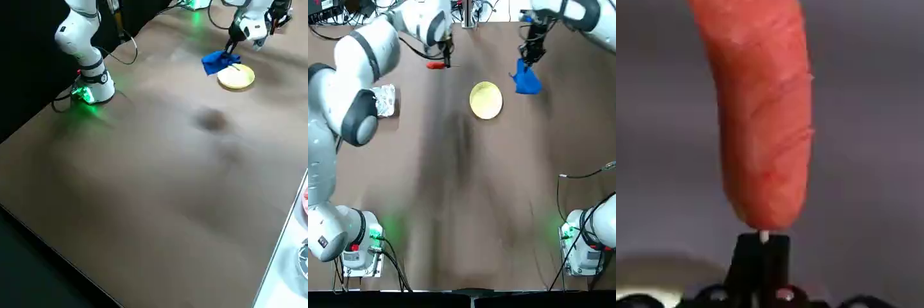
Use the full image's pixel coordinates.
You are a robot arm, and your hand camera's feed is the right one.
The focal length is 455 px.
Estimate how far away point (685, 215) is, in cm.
31.9
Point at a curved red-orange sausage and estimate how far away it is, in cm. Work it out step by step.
Location: (753, 60)
Endpoints: (711, 67), (806, 46)
Span in pixels = sqrt((806 - 711)^2 + (67 - 46)^2) = 97 px
Actual span ≈ 2.4 cm
Distance from the camera = focal length * actual span / span in pixels = 455 * 2.4 / 97 = 11.3 cm
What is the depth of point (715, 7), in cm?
10.4
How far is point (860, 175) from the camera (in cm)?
31.3
